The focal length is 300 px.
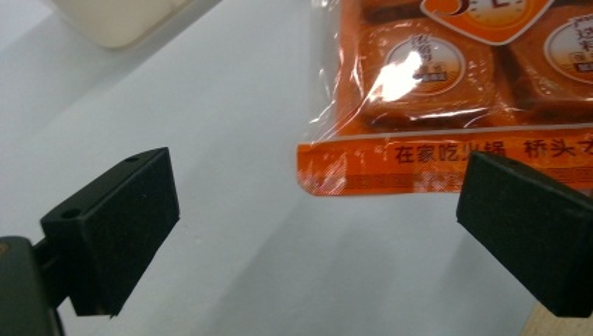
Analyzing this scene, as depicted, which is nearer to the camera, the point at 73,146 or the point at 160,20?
the point at 73,146

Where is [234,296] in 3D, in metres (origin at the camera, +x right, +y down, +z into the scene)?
(-0.027, 0.054, 0.129)

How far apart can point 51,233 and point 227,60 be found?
0.17 m

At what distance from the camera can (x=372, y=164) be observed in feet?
0.46

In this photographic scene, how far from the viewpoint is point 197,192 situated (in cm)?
15.6

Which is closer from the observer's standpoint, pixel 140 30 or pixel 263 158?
pixel 263 158

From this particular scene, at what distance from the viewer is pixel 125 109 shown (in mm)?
195

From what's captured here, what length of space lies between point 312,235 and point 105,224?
8.8 cm

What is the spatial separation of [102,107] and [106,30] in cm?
5.4

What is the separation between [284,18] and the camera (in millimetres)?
211

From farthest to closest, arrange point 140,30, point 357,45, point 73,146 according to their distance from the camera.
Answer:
point 140,30 > point 73,146 > point 357,45

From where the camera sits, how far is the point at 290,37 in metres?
0.20

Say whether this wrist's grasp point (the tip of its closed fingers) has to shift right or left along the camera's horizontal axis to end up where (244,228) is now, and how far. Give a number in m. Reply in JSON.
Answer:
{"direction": "left", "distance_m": 0.035}

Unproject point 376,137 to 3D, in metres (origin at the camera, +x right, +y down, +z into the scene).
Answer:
(0.037, -0.014, 0.140)

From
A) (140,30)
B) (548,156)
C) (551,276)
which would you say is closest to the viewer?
(551,276)

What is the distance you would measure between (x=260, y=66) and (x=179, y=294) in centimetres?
13.7

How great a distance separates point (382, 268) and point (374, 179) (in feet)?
0.13

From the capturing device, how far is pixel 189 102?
0.19m

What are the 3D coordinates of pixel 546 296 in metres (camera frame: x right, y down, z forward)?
(0.056, 0.028, 0.067)

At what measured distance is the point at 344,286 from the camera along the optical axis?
0.405 ft

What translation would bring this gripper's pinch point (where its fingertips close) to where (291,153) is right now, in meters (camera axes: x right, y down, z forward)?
(-0.013, -0.010, 0.046)

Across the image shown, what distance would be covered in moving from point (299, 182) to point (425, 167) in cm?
5.8

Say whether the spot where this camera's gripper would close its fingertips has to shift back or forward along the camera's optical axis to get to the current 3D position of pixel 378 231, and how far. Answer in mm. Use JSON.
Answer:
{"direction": "forward", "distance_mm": 20}

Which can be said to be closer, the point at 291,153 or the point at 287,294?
the point at 287,294

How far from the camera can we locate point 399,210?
13.4 centimetres

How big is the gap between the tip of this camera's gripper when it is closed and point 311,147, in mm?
39

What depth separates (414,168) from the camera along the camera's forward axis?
0.446ft
